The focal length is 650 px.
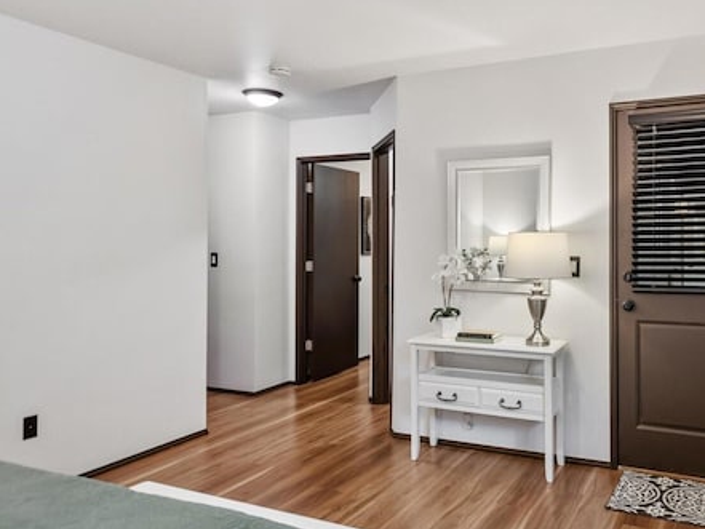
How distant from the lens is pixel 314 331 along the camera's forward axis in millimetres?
6060

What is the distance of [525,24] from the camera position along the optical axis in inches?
127

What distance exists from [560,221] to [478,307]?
73 cm

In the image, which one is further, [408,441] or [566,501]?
[408,441]

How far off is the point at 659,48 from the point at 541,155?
842 millimetres

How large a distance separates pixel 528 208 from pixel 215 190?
2.97m

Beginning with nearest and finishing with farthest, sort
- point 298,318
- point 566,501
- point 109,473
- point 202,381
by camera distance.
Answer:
point 566,501 → point 109,473 → point 202,381 → point 298,318

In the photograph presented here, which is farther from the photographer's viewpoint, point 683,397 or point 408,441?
point 408,441

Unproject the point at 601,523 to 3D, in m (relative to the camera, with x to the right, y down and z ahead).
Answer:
(1.11, 1.15, 2.85)

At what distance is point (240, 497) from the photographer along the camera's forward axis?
328cm

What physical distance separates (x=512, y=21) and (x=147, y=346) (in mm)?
2790

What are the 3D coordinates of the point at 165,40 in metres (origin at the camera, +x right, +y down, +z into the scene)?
(-1.01, -1.22, 3.60)

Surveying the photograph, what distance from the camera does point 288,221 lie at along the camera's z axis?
597 centimetres

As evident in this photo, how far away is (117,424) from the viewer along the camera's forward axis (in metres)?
3.85

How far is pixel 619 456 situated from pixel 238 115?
3918 millimetres

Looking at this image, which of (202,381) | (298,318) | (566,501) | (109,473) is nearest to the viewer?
(566,501)

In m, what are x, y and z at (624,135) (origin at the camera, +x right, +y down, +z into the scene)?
(1.52, -0.72, 3.54)

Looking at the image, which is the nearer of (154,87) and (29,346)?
(29,346)

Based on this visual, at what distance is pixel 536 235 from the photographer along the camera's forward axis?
349 centimetres

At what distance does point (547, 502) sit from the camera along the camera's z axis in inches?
123

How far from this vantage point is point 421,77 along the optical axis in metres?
4.19

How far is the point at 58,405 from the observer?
3528 mm

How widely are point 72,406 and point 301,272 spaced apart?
266 cm
